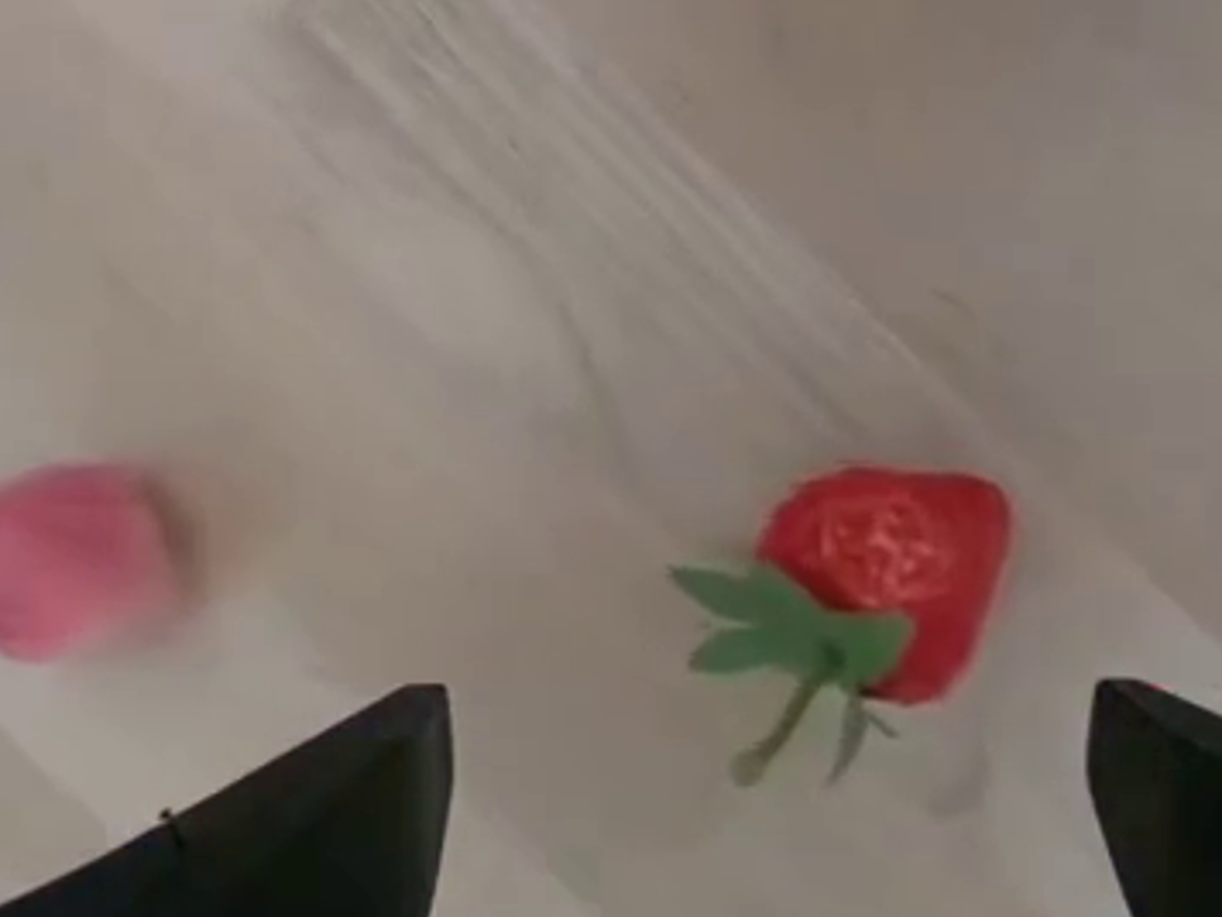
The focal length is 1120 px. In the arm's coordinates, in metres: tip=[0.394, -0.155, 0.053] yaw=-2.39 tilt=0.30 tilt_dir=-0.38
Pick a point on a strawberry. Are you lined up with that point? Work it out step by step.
Strawberry: at (880, 568)
Going straight down, the gripper lands at: (778, 655)
Offset right in the image ≈ 0.012 m
Offset up in the image ≈ 0.013 m
Image right, in the arm's axes = (cos(yaw), sin(yaw)) = (cos(-2.39), sin(-2.39)) = (-0.731, -0.683)
Image up, in the arm's axes = (-sin(yaw), cos(yaw)) = (0.683, -0.731)
Move = offset right × image right + offset up × image up = 0.012 × (-0.731, -0.683) + 0.013 × (0.683, -0.731) = (0.000, -0.018) m
Goal = tip + move = (0.394, -0.155) + (0.000, -0.018) = (0.394, -0.173) m
Length of the move = √(0.000² + (-0.018)²) = 0.018 m
Lined up (within 0.02 m)? 0.018 < 0.02, so yes
